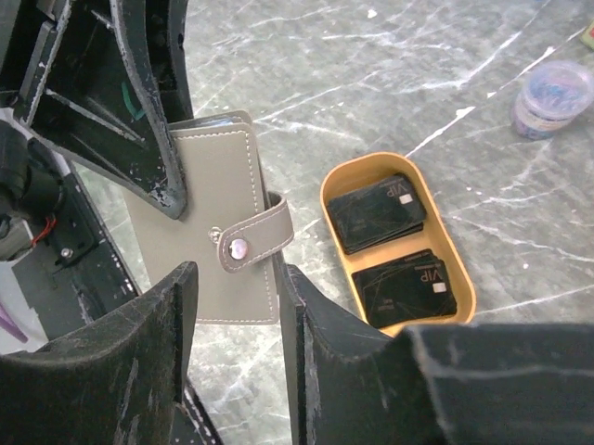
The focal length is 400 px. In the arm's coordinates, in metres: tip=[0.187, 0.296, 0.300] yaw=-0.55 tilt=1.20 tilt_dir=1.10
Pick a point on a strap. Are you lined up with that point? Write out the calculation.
Strap: at (256, 238)
Going straight down, the gripper lands at: (266, 293)
Error right in the picture ≈ 0.000 m
Error up in the picture ≈ 0.023 m
Picture right, in the arm's axes = (cos(yaw), sin(yaw)) = (cos(-0.55), sin(-0.55)) = (0.853, -0.523)
Picture up, in the arm's axes = (-sin(yaw), cos(yaw)) = (0.523, 0.853)
Move = error right × picture right + error up × picture up = 0.000 × (0.853, -0.523) + 0.023 × (0.523, 0.853) = (0.012, 0.020) m
New position = tip + move = (0.187, 0.296) + (0.012, 0.020) = (0.199, 0.316) m
Length of the move = √(0.012² + 0.020²) = 0.023 m
Lined up (within 0.02 m)? 0.023 ≥ 0.02, so no
